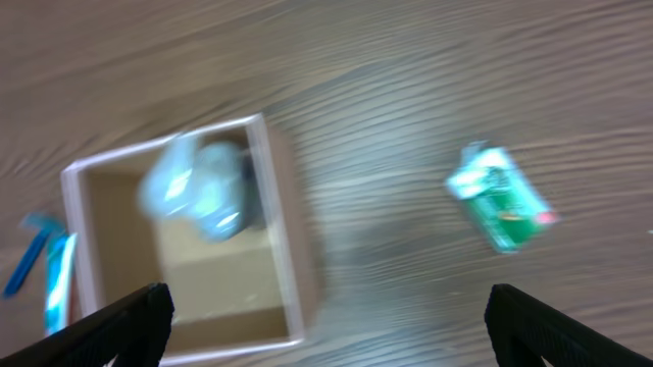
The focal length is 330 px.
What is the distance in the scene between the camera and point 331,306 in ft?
1.17

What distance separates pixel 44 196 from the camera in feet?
1.37

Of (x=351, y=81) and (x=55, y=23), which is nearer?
(x=351, y=81)

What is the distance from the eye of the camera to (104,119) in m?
0.41

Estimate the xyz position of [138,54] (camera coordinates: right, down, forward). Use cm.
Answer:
(-23.0, -15.8, 40.7)

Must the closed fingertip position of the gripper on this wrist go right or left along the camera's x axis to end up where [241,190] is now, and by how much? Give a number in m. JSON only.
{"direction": "left", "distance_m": 0.069}

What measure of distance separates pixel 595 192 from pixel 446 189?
0.14 m

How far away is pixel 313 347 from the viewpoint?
0.36 m

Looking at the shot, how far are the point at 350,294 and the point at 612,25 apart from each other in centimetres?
37.7

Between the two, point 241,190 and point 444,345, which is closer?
point 241,190

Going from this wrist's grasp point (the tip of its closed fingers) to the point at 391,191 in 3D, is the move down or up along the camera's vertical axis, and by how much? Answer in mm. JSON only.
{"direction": "up", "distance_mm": 25}

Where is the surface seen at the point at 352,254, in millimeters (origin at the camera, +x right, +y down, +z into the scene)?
(31, 77, 356)

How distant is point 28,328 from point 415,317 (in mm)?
475

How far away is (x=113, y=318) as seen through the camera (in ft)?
0.24

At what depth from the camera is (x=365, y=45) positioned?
36.3 centimetres

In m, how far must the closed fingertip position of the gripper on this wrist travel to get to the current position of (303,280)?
0.23

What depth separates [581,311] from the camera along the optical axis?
0.32 metres

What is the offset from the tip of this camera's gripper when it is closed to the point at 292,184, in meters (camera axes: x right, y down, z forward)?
(-0.033, -0.033, 0.261)

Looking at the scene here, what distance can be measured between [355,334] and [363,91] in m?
0.26

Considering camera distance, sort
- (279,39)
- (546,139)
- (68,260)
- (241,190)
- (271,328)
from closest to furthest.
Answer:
1. (241,190)
2. (271,328)
3. (546,139)
4. (279,39)
5. (68,260)

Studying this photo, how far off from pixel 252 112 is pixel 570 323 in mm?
358

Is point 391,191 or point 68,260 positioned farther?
point 68,260

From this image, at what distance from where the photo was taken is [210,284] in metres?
0.38

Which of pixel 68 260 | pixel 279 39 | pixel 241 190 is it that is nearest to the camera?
pixel 241 190

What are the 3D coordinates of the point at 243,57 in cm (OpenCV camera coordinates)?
(-9.4, -14.6, 38.5)

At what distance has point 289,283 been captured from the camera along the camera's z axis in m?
0.27

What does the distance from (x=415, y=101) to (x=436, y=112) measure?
24 millimetres
